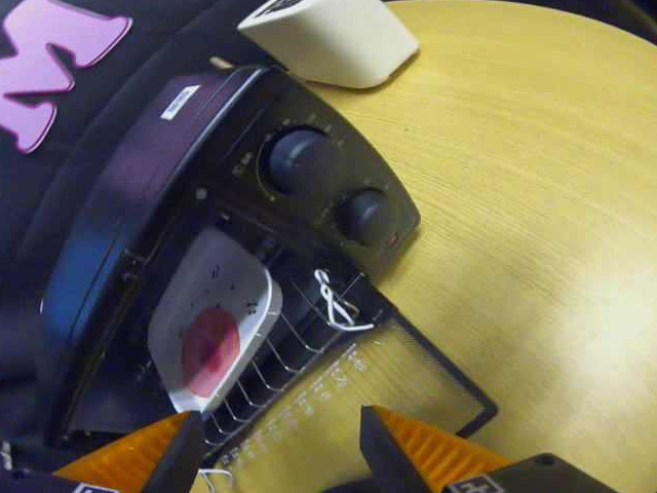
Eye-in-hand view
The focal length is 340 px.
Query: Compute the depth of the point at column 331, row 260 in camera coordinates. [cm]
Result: Approx. 20.4 cm.
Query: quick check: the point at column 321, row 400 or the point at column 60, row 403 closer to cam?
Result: The point at column 60, row 403.
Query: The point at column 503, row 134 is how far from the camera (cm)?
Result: Approx. 25.8 cm.
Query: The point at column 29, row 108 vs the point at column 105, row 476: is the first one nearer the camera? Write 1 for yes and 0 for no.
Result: 0
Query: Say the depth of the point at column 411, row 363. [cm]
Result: Approx. 22.3 cm.
